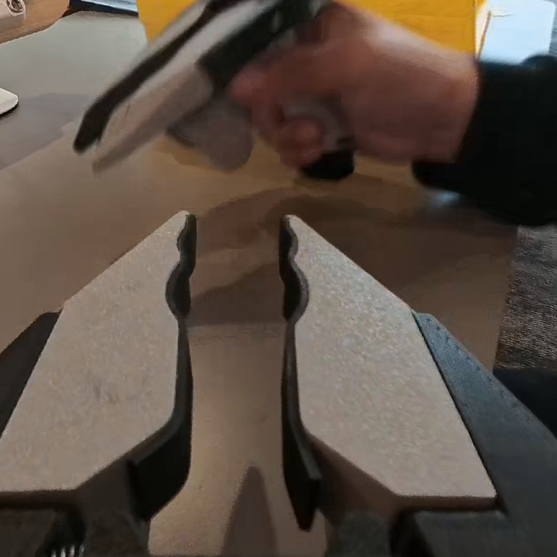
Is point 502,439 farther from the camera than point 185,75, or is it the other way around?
I think point 185,75.
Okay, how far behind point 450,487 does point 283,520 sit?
Around 10.5 cm, I think.
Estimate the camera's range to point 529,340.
Point 529,340 sits about 121.9 cm away.
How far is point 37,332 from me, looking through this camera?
The camera is 8.7 cm from point 37,332.
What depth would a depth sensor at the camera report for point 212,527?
16.9 cm from the camera.
